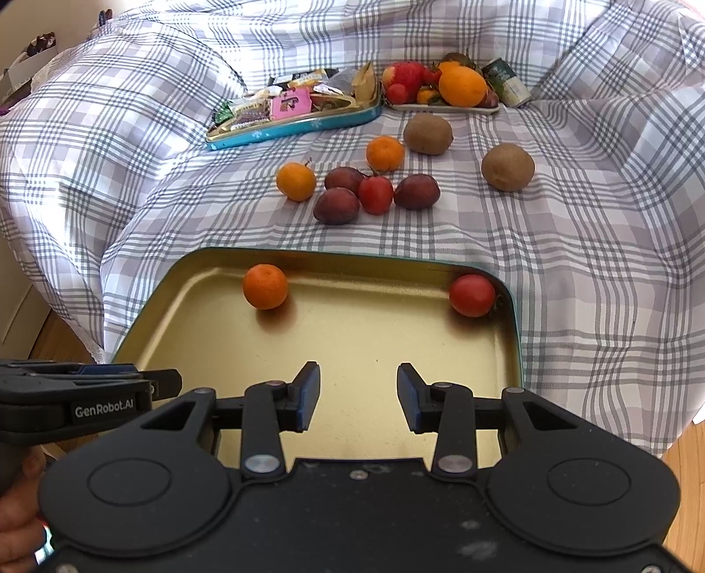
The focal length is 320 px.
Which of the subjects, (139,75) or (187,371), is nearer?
(187,371)

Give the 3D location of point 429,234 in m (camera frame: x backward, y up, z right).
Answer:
(-0.287, 0.048, 0.061)

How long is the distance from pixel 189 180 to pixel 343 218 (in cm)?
29.7

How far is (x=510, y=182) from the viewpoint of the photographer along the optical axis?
11.48 inches

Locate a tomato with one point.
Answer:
(473, 295)

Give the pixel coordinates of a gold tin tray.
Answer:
(353, 344)

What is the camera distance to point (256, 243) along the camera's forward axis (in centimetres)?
31.3

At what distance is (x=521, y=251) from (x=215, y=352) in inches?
10.92

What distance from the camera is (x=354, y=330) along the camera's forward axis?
0.260 m

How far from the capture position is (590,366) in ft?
0.714

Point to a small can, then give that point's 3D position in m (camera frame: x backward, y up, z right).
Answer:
[507,84], at (-0.451, 0.355, 0.254)

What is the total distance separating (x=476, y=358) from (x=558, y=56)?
536 millimetres

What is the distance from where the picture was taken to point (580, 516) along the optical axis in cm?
3.6

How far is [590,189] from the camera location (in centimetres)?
29.7

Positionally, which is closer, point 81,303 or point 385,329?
point 385,329

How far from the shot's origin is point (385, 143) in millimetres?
341

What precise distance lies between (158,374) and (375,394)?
0.477ft

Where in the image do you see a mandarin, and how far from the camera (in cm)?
(265, 287), 26.1 cm

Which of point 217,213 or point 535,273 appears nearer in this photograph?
point 535,273

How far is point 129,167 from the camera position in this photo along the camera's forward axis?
1.388 feet

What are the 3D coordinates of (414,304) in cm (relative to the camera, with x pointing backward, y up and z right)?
(-26.8, -1.3, 4.4)
